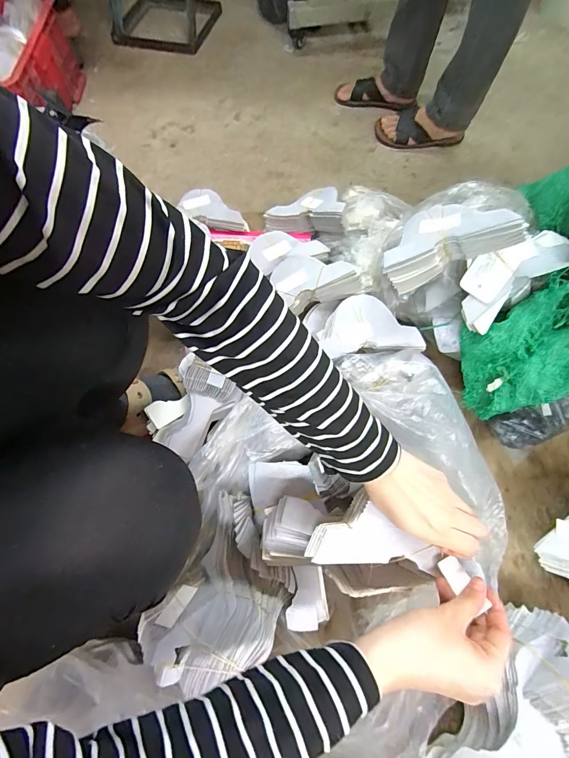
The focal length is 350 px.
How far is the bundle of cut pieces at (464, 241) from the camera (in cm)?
49.1
